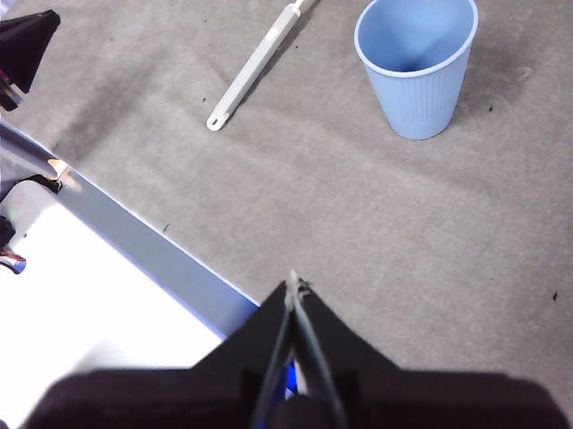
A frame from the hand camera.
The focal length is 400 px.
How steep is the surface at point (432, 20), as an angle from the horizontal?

80 deg

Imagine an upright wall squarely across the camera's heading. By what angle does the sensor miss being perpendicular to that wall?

28 deg

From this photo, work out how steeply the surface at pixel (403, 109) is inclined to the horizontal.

82 deg

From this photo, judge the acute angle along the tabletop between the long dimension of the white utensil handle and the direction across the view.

52 deg

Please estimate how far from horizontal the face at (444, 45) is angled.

81 deg

